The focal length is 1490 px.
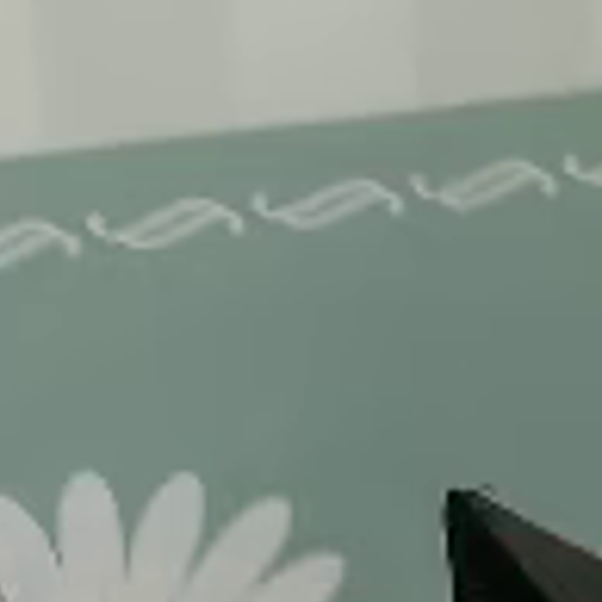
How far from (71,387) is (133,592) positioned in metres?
0.05

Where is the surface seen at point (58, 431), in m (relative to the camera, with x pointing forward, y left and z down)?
(0.315, 0.052, 0.028)

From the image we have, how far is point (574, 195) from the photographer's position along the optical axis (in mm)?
336

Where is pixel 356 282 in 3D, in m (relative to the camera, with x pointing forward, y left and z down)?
(0.327, -0.012, -0.004)

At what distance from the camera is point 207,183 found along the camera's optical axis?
0.31 meters

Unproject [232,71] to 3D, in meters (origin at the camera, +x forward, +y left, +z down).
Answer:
(0.310, 0.014, -0.048)

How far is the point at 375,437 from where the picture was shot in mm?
335

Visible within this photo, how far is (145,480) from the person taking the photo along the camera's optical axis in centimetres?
32.3

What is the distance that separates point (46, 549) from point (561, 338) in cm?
12.4

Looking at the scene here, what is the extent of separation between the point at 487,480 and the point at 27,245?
11.8cm

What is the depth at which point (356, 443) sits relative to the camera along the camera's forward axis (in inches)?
13.15

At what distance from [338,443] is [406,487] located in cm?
2.0

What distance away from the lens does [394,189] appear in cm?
32.4

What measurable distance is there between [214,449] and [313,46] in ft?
0.29

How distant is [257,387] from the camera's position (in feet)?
1.07

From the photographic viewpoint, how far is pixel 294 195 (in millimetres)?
319

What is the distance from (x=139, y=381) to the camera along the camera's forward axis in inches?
12.52
